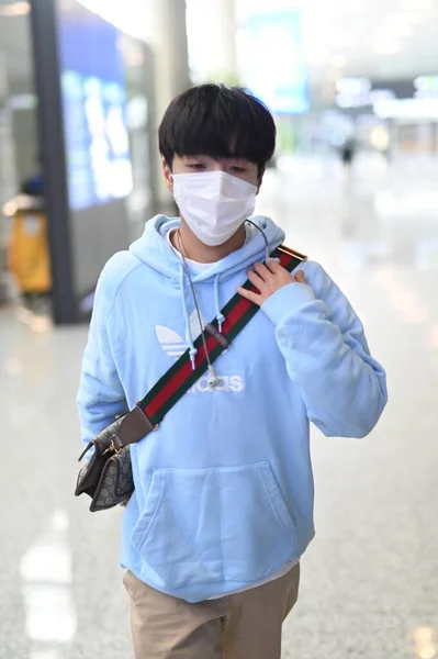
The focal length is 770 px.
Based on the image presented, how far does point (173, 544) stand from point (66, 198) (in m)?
5.07

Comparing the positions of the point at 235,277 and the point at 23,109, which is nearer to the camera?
the point at 235,277

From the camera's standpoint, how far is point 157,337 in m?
1.25

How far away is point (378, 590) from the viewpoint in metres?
2.45

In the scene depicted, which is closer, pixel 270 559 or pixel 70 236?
pixel 270 559

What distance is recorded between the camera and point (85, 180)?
6.49 metres

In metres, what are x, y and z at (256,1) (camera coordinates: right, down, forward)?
(0.75, -6.61, 15.53)

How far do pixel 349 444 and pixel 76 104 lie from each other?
3870 millimetres

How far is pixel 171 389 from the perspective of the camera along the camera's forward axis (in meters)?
1.25

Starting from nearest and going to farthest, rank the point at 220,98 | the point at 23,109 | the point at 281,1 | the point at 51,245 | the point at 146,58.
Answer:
the point at 220,98 < the point at 51,245 < the point at 146,58 < the point at 23,109 < the point at 281,1

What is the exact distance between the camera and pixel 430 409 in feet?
13.6

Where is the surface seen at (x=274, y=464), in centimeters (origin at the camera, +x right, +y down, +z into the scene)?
(9, 22, 127)

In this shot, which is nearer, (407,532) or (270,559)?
(270,559)

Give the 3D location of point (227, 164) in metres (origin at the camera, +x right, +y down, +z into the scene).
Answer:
(0.01, -0.25, 1.19)

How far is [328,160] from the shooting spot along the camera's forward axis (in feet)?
124

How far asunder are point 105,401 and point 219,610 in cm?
42

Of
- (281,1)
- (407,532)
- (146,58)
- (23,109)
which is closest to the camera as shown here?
(407,532)

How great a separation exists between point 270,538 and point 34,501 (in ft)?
6.80

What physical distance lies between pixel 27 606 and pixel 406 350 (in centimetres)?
344

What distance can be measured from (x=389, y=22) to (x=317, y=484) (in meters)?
16.9

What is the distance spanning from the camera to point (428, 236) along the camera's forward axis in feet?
35.6

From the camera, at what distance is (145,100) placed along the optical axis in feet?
34.7

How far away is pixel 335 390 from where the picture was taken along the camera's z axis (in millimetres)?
1151
